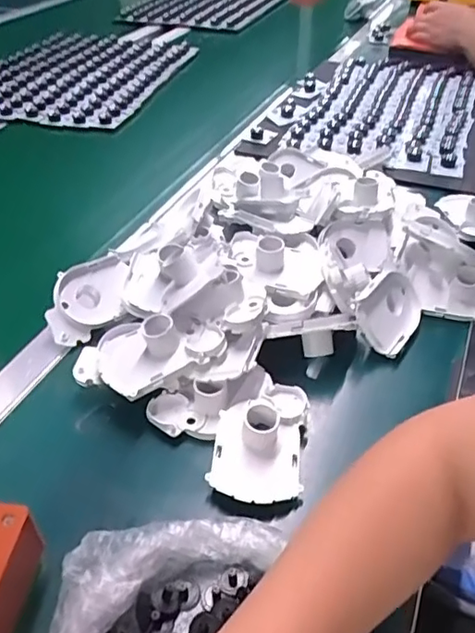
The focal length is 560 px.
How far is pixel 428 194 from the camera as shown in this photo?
2.455 feet

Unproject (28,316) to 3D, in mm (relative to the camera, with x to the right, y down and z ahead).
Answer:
(-395, 0, 1068)

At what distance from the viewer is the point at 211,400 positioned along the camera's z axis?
0.458m

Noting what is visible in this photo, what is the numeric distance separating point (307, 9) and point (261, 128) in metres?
1.034

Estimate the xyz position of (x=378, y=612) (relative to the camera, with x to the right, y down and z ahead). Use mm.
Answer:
(74, 155, 290)

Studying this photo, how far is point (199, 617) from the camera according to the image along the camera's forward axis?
0.352 meters

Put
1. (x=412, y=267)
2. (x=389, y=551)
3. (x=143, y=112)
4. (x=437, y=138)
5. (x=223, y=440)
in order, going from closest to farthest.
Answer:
1. (x=389, y=551)
2. (x=223, y=440)
3. (x=412, y=267)
4. (x=437, y=138)
5. (x=143, y=112)

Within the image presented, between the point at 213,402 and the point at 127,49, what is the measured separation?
0.959m

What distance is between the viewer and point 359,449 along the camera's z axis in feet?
1.549

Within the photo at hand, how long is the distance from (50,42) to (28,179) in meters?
0.391

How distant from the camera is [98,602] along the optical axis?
1.066 ft

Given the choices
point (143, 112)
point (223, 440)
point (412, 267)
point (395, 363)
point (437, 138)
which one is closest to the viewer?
point (223, 440)

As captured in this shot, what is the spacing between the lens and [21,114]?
0.922m

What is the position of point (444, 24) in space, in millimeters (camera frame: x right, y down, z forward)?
(401, -567, 1088)

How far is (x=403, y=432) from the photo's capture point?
32.3 centimetres

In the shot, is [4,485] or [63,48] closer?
[4,485]

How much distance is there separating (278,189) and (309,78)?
485mm

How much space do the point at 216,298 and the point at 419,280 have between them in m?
0.219

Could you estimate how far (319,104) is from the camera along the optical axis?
92.0cm

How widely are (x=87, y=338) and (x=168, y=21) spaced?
3.531 ft

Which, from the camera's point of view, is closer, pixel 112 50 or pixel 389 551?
pixel 389 551

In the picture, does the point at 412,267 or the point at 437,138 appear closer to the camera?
the point at 412,267

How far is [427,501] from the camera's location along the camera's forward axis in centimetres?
29.7
